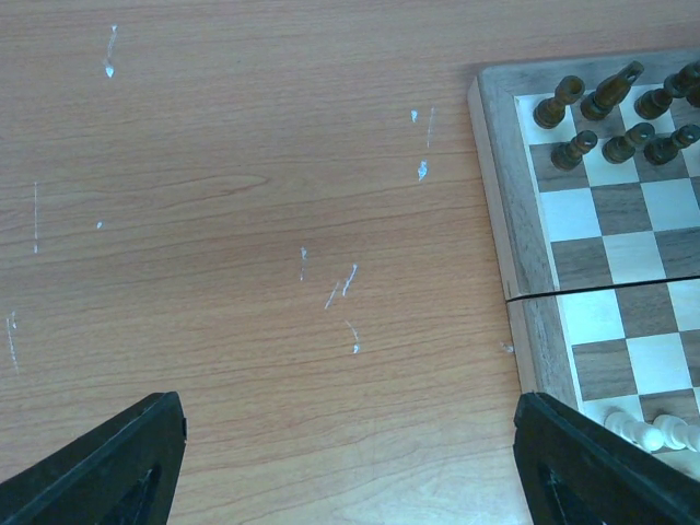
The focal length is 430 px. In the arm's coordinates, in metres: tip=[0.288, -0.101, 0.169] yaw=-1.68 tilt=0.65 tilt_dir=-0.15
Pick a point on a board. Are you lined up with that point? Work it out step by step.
Board: at (598, 224)
Spot straight below the gripper: (341, 381)
Gap right in the picture ≈ 0.147 m
Gap up in the picture ≈ 0.088 m
Picture right, in the arm's axes = (cos(yaw), sin(yaw)) = (cos(-1.68), sin(-1.68)) = (-0.109, -0.994)
Picture up, in the arm's axes = (-sin(yaw), cos(yaw)) = (0.994, -0.109)
Move = gap right × picture right + gap up × picture up = 0.147 × (-0.109, -0.994) + 0.088 × (0.994, -0.109) = (0.071, -0.156) m
Target = tip + move = (0.288, -0.101) + (0.071, -0.156) = (0.359, -0.257) m
Distance to move = √(0.071² + (-0.156)²) = 0.171 m
Lined up (within 0.02 m)? 0.171 ≥ 0.02, so no
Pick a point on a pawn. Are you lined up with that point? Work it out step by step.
Pawn: at (618, 150)
Spot straight below the gripper: (341, 381)
Gap right in the picture ≈ 0.159 m
Gap up in the picture ≈ 0.129 m
Picture right, in the arm's axes = (cos(yaw), sin(yaw)) = (cos(-1.68), sin(-1.68)) = (-0.109, -0.994)
Picture up, in the arm's axes = (-sin(yaw), cos(yaw)) = (0.994, -0.109)
Move = gap right × picture right + gap up × picture up = 0.159 × (-0.109, -0.994) + 0.129 × (0.994, -0.109) = (0.111, -0.172) m
Target = tip + move = (0.288, -0.101) + (0.111, -0.172) = (0.399, -0.273) m
Distance to move = √(0.111² + (-0.172)²) = 0.205 m
Lined up (within 0.02 m)? 0.205 ≥ 0.02, so no
